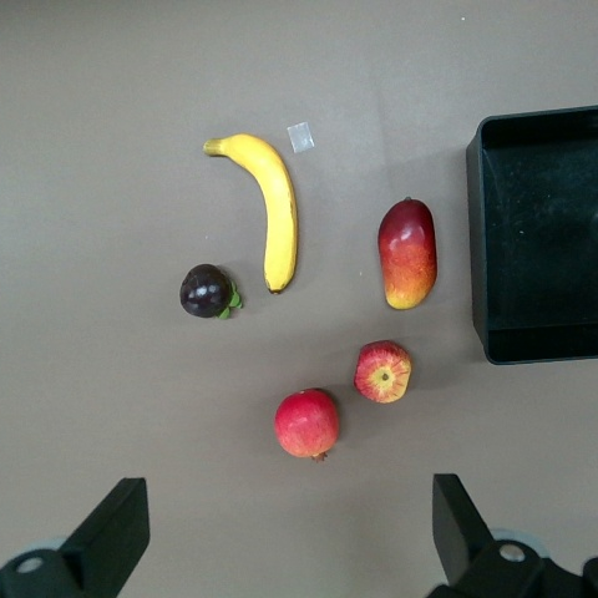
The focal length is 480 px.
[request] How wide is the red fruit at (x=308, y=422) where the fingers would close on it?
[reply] About 0.074 m
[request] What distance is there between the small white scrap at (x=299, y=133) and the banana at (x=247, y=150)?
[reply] About 0.064 m
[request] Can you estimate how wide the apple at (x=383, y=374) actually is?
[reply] About 0.059 m
